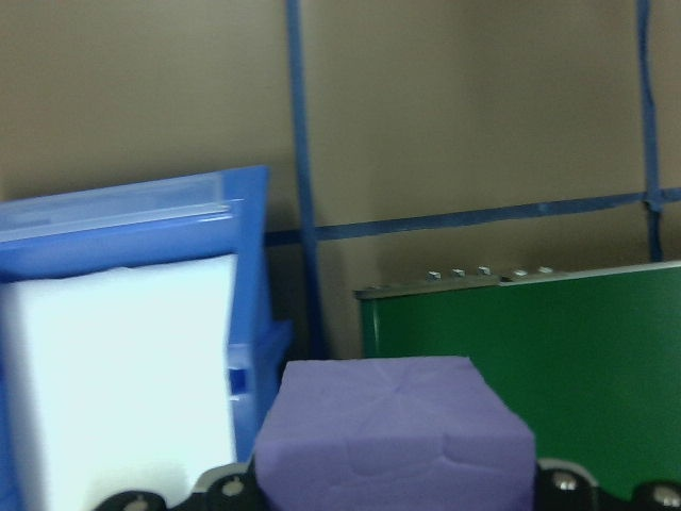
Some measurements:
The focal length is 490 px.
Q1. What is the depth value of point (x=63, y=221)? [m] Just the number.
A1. 0.286

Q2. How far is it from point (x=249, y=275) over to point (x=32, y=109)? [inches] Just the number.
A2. 9.1

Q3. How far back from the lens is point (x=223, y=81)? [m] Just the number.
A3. 0.348

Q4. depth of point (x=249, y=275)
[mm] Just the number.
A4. 255

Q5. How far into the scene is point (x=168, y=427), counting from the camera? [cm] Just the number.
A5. 32.0

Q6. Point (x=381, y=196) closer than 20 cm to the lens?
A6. no

